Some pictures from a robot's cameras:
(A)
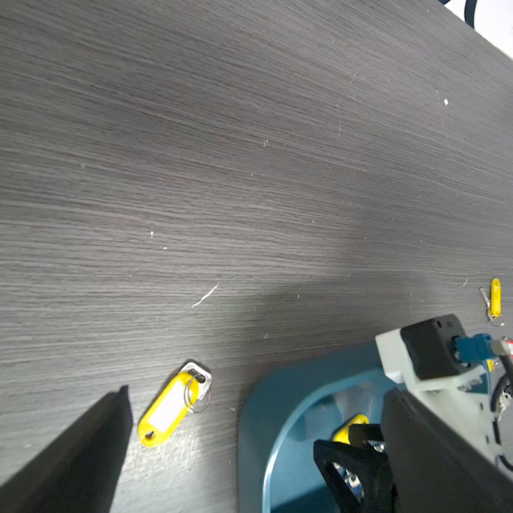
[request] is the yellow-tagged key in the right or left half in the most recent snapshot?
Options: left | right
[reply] left
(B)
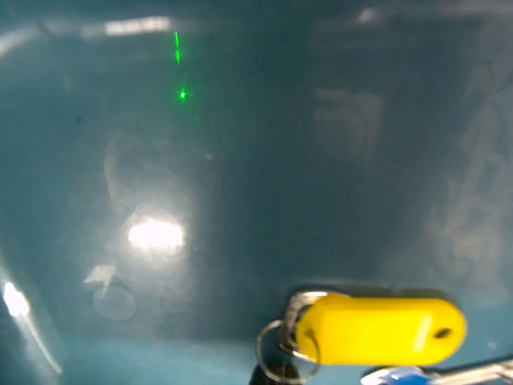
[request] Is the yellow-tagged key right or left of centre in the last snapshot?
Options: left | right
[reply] right
